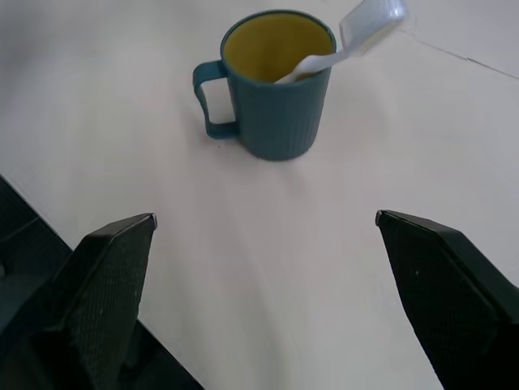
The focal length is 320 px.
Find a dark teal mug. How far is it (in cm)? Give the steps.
Pixel: (278, 115)
Edges: (198, 66), (324, 95)
Apparent size = √((324 - 198)² + (95 - 66)²) = 129 px
Physical size ≈ 9.2 cm
Distance from the camera = focal length × physical size / apparent size = 320 × 9.2 / 129 = 22.8 cm
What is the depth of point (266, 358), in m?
0.212
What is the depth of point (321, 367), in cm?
20.7
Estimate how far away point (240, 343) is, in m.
0.217
